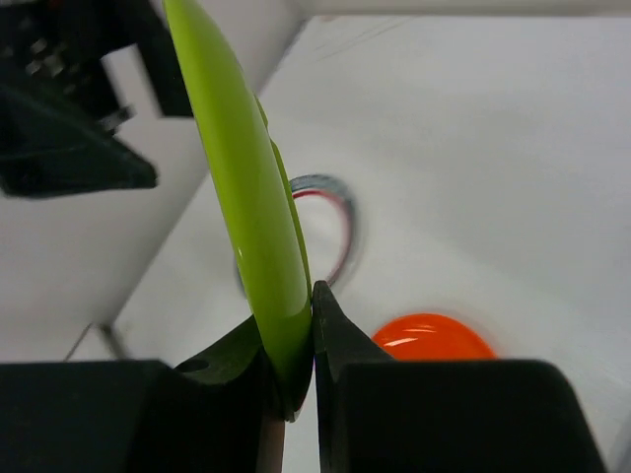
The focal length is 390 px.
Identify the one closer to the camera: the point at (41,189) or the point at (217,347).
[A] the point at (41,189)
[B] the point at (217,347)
[B] the point at (217,347)
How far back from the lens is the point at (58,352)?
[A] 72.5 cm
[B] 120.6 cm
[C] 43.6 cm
[A] 72.5 cm
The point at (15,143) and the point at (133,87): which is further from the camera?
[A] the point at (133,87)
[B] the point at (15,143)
[A] the point at (133,87)
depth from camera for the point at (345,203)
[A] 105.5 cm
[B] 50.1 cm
[B] 50.1 cm
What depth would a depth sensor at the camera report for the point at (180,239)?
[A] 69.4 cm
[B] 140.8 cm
[A] 69.4 cm
